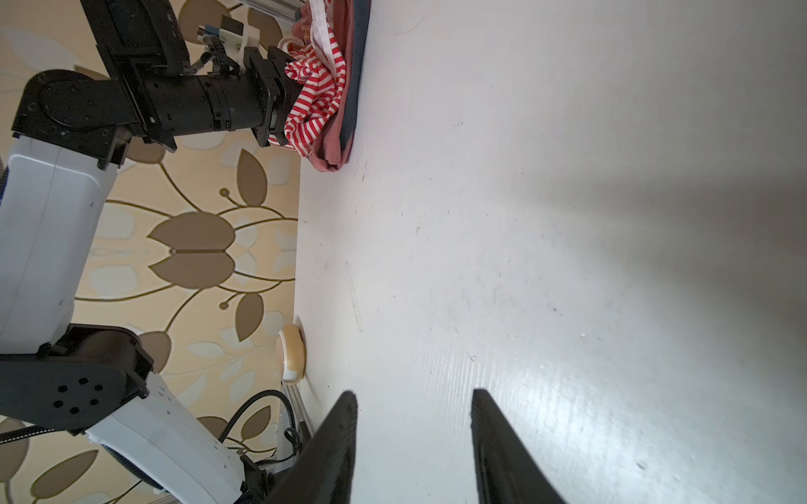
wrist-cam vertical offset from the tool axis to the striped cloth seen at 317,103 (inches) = up: 3
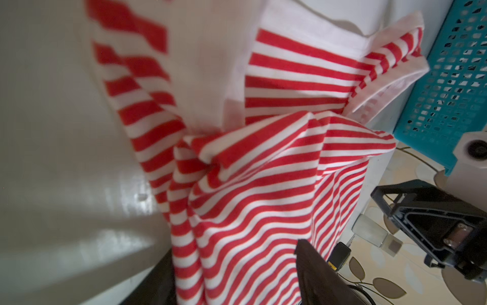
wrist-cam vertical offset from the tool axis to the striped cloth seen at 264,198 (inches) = up: 1
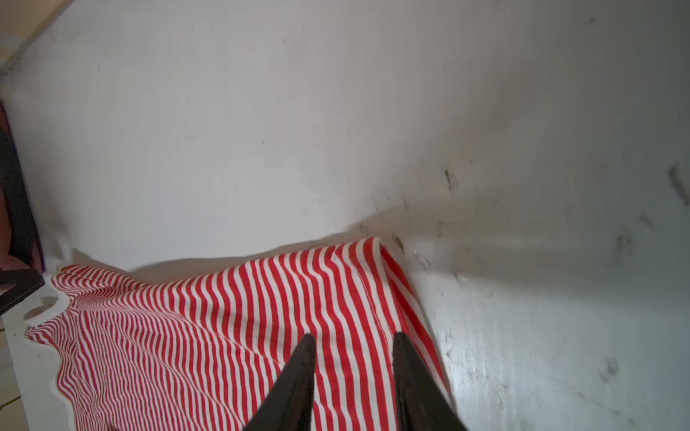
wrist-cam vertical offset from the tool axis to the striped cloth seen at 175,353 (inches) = down: 4
